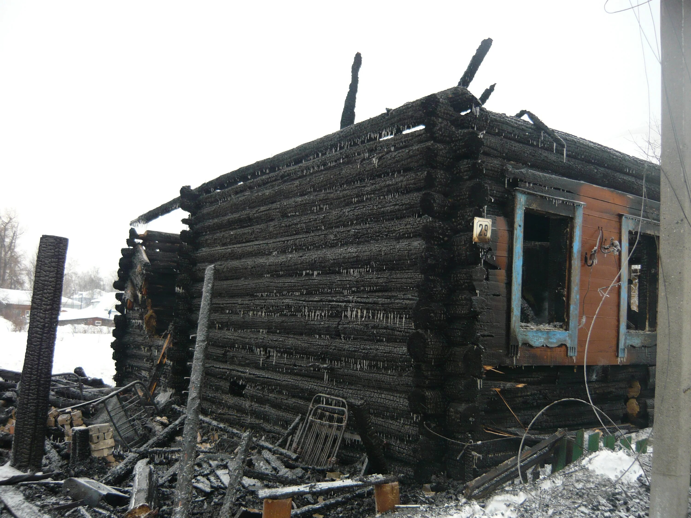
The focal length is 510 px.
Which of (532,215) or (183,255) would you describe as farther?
(183,255)

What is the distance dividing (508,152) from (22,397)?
5697mm

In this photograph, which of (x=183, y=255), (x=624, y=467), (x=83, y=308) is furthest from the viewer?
(x=83, y=308)

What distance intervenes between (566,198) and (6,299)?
51.3 metres

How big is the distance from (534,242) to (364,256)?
13.1 feet

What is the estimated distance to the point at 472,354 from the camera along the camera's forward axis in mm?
5289

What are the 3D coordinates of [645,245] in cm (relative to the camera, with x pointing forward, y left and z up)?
(786, -461, 20)

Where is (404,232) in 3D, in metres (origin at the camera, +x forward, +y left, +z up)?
(5.77, -0.66, 0.30)

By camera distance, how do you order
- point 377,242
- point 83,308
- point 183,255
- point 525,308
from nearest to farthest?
point 377,242 → point 525,308 → point 183,255 → point 83,308

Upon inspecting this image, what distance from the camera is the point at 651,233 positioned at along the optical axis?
24.6 feet

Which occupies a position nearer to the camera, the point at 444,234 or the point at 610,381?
the point at 444,234

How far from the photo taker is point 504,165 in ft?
19.4

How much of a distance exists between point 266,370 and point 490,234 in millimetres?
3991

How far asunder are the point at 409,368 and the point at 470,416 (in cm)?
79

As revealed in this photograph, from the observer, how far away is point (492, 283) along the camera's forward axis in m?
5.68

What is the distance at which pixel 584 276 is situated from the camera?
21.1ft

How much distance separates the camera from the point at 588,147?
7.02 metres

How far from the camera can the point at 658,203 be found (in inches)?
310

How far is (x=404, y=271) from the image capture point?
570cm

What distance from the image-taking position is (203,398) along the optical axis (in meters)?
9.06

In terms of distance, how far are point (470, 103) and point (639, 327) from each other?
479 cm

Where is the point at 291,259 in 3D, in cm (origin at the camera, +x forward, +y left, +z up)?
(742, 79, -1)

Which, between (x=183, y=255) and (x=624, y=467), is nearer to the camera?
(x=624, y=467)
